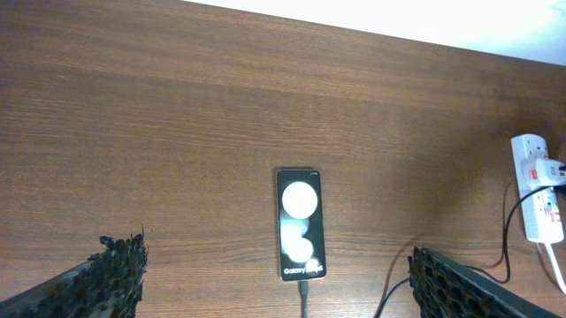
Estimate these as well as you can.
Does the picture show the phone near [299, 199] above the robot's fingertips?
Yes.
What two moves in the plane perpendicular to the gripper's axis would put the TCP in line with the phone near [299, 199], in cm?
Right by 2.5 cm; down by 18.1 cm.
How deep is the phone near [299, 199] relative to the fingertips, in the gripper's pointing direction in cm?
Roughly 30.5 cm.
